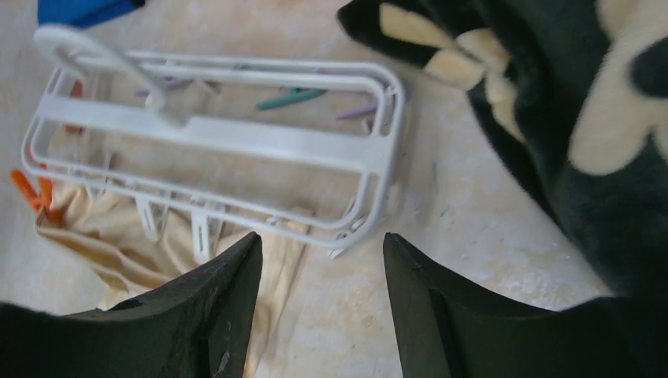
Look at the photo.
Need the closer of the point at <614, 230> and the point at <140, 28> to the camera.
The point at <614, 230>.
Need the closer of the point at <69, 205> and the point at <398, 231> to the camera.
The point at <398, 231>.
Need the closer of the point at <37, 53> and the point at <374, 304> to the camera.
The point at <374, 304>.
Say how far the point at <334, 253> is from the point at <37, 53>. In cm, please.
44.0 centimeters.
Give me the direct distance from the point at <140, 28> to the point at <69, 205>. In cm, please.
20.2 centimeters.
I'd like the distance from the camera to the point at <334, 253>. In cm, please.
26.8 centimeters.
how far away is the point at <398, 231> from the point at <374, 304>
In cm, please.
5.8 centimeters.
